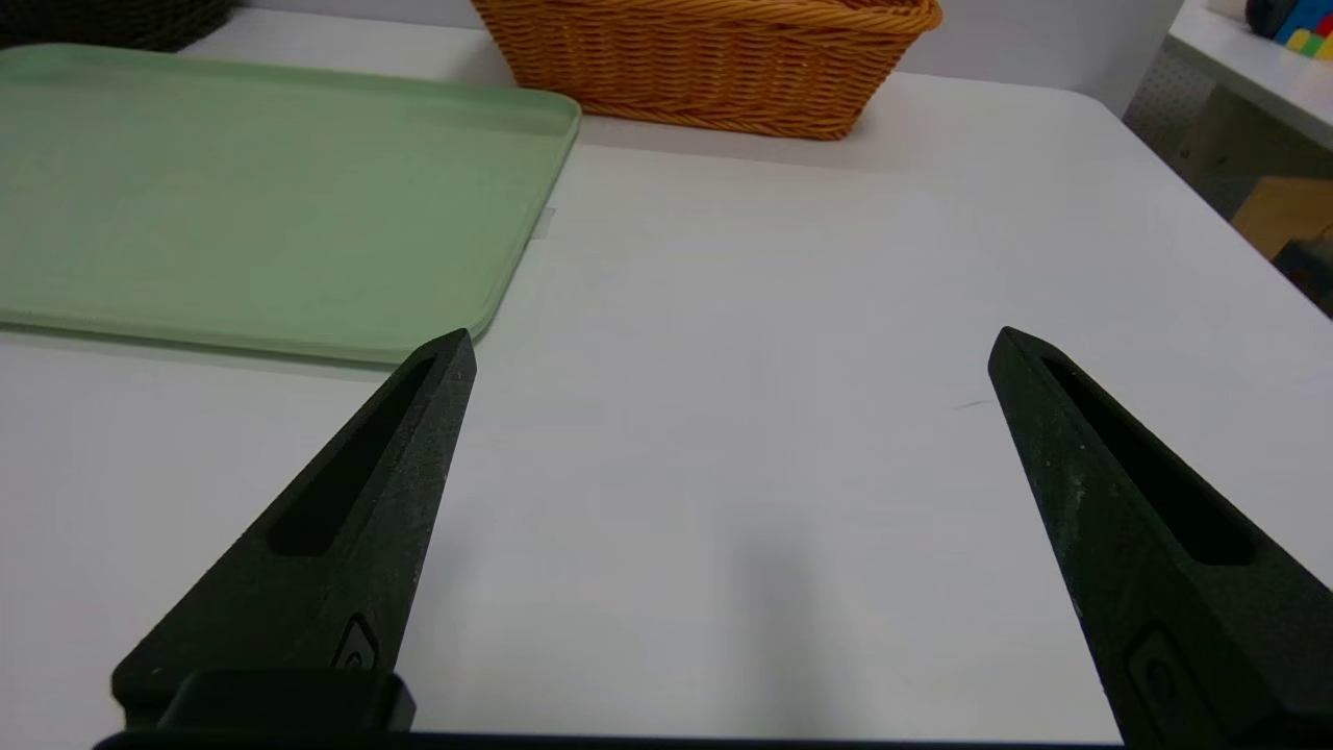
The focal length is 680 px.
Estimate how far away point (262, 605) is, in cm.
6.6
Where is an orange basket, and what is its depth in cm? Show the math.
Pixel: (752, 66)
Edge pixels: (511, 69), (891, 69)
Size in the image = 891 - 511 = 380 px
True size: about 23.8 cm
Depth = focal length * true size / size in the image = 680 * 23.8 / 380 = 42.6 cm
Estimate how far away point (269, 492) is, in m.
0.217
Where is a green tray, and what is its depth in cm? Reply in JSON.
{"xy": [256, 206], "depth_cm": 34.0}
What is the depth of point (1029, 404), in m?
0.104
